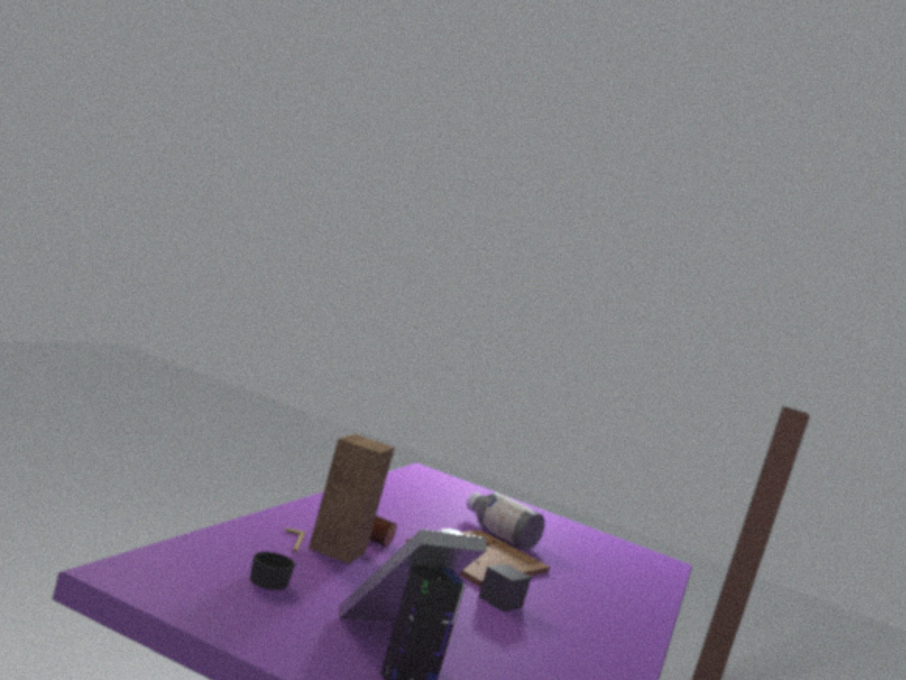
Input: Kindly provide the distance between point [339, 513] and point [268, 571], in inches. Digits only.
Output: 6
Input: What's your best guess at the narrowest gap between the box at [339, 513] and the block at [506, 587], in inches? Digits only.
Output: 6
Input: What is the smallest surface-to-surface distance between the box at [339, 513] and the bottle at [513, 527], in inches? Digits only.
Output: 11
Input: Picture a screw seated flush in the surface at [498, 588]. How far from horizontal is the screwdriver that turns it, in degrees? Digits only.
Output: 0
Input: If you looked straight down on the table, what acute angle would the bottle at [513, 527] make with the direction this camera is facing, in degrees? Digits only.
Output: 49
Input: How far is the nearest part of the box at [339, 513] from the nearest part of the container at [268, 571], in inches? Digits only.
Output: 4
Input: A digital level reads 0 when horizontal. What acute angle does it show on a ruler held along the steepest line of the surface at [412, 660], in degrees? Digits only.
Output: 90
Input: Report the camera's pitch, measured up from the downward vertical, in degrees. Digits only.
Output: 86
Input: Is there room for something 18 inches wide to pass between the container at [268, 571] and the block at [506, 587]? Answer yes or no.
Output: No.
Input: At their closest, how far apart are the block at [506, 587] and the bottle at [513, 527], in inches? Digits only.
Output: 7
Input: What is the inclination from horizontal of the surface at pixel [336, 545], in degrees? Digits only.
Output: 90
